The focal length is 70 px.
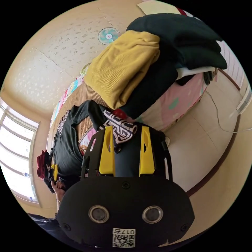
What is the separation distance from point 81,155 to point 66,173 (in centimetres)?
33.0

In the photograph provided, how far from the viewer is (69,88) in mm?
1312

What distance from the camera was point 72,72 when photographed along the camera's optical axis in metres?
1.167

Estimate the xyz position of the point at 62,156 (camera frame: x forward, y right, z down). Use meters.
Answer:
(0.413, -0.489, 0.217)

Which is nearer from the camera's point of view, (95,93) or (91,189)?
(91,189)

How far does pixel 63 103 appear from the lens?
1.027 m

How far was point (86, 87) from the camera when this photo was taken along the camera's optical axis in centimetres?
63.1

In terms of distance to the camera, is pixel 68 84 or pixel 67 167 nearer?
pixel 67 167

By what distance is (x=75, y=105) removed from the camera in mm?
529

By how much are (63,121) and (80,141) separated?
1.683 feet

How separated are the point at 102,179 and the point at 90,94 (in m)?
0.599

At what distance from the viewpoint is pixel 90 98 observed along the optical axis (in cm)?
47.2

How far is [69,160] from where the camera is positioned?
14.89 inches

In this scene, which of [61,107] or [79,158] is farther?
[61,107]

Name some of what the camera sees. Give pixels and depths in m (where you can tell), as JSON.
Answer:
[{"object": "shirt", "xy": [68, 141], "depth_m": 0.414}, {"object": "yellow garment", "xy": [123, 65]}, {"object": "cable", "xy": [217, 114]}]

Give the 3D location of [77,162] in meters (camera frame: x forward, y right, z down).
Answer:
(0.373, -0.302, 0.218)

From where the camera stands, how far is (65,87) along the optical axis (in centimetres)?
135.3

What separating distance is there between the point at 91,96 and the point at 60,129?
1.652ft
